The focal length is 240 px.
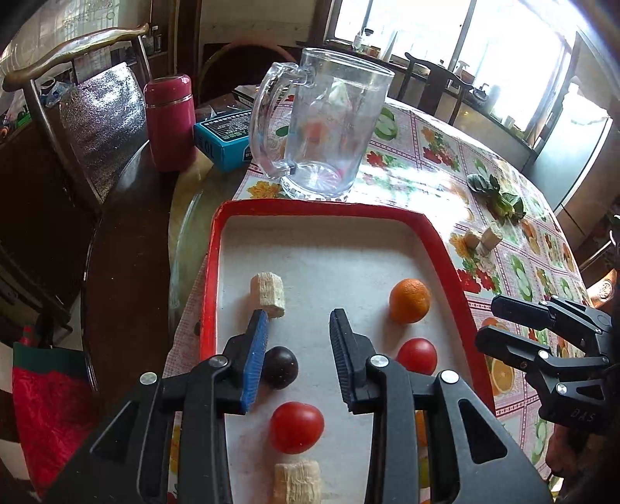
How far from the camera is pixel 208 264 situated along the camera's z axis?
5.92 inches

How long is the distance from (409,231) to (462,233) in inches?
4.56

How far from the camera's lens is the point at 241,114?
285 mm

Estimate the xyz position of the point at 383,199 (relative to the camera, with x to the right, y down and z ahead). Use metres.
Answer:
(0.104, -0.066, 0.273)

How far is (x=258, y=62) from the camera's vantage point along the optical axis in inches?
45.96

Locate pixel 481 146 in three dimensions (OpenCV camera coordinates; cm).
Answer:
(44.2, -25.8, 40.3)

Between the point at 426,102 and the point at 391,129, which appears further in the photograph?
the point at 426,102

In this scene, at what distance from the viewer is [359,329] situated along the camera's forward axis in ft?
0.560

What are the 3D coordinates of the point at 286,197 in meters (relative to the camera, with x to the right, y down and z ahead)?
(-0.012, -0.060, 0.247)

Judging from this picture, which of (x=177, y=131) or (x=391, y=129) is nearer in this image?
(x=177, y=131)

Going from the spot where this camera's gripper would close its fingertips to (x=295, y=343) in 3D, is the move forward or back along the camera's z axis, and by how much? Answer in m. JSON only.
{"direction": "forward", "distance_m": 0.027}

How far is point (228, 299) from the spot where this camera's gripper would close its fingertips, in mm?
63

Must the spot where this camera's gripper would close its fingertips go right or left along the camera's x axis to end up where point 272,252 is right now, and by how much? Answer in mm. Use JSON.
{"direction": "left", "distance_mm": 21}

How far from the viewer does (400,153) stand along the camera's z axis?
0.331 meters

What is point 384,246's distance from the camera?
0.221 meters

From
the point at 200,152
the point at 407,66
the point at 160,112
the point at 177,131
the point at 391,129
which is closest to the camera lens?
the point at 160,112

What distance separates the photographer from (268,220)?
20.3cm

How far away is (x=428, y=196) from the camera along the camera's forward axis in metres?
0.297

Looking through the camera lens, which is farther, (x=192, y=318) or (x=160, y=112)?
(x=160, y=112)

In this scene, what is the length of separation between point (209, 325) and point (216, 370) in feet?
0.220

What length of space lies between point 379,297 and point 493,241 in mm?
217

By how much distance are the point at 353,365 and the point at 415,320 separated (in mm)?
113

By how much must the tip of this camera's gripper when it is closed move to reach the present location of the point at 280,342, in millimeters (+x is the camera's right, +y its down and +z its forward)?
(-12, 26, 26)

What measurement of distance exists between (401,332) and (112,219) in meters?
0.339

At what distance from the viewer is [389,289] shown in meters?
0.195

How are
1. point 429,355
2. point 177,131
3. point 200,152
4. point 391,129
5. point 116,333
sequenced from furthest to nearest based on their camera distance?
point 391,129
point 200,152
point 177,131
point 116,333
point 429,355

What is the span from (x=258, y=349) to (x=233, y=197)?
18.6 centimetres
